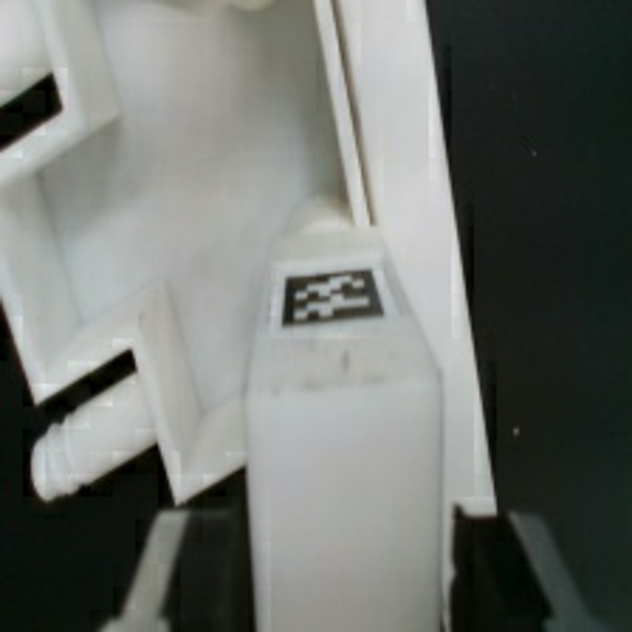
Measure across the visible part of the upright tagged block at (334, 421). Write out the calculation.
True size ≈ 3.0 cm
Edges: (249, 421), (441, 421)
Size in pixels = 441 − 249 = 192 px
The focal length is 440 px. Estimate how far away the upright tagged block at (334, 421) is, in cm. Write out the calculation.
Depth = focal length × true size ÷ size in pixels = 440 × 3.0 ÷ 192 = 6.9 cm
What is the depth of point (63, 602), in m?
0.177
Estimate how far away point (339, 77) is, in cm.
11.9
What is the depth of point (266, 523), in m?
0.071
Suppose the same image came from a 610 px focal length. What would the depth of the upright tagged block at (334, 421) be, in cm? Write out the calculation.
Depth = focal length × true size ÷ size in pixels = 610 × 3.0 ÷ 192 = 9.5 cm
